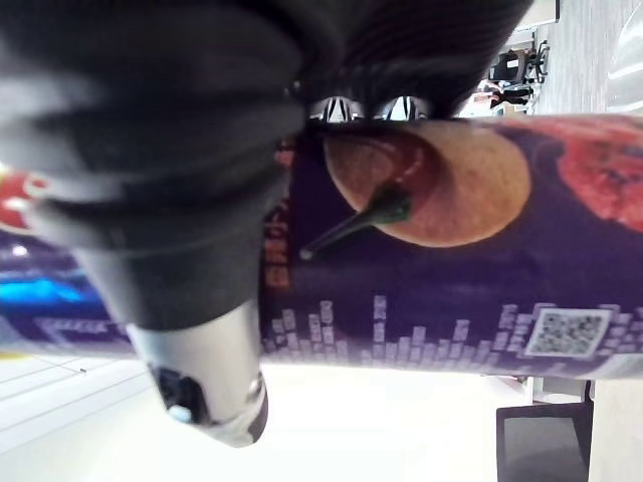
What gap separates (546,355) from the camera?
0.075m

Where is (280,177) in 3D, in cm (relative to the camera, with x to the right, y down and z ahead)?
(-0.6, -1.5, 6.0)

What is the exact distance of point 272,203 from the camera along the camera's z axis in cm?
6.1

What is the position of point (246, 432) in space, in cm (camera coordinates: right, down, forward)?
(-1.8, 4.9, 8.2)

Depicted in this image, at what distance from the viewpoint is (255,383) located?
7.9cm

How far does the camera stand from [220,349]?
2.63 inches

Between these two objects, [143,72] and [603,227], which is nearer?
[143,72]

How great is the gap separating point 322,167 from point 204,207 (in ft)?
0.109

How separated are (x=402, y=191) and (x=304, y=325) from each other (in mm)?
41

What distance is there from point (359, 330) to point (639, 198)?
2.81 inches

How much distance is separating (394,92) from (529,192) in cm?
4.3

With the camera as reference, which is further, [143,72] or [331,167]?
[331,167]

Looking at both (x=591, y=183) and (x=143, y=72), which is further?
(x=591, y=183)

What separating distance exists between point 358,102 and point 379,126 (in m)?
0.015

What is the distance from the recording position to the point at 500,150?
2.91 inches

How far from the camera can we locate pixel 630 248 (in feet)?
0.216

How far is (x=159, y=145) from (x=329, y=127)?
0.160 ft

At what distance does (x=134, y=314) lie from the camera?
0.061 m

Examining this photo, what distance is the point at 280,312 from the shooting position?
7.6 centimetres

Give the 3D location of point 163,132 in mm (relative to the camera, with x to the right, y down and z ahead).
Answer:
(-22, -18, 44)

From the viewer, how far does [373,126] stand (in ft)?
0.256
